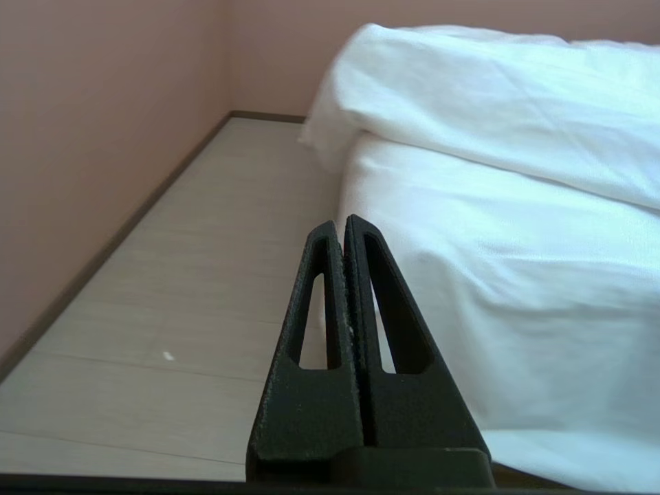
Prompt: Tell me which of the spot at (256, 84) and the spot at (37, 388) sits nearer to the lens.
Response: spot at (37, 388)

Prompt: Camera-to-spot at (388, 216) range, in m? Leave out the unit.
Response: 0.49

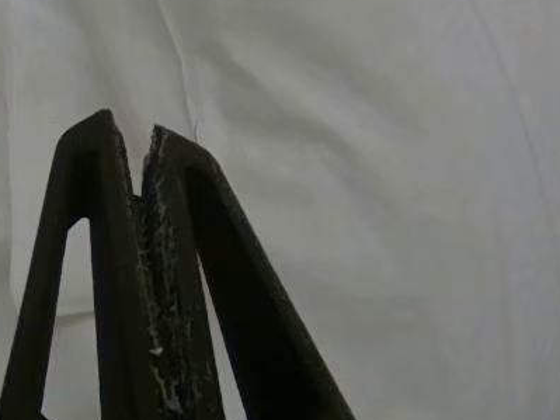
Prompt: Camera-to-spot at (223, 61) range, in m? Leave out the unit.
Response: 0.32

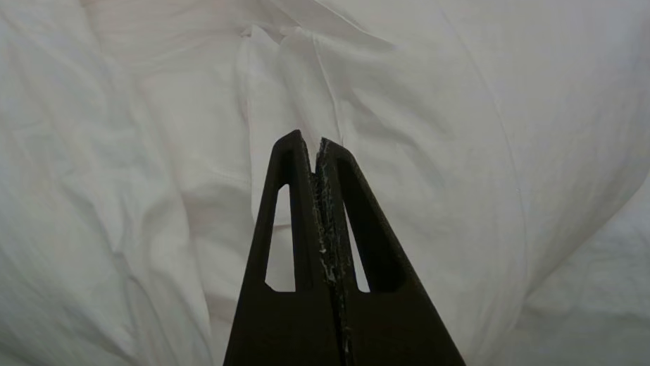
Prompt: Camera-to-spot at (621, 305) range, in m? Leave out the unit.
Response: 0.38

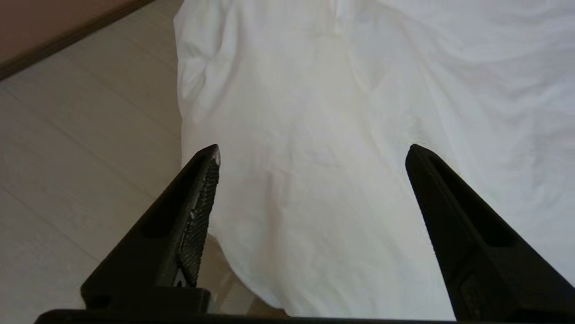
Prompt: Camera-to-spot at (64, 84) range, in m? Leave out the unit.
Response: 0.90

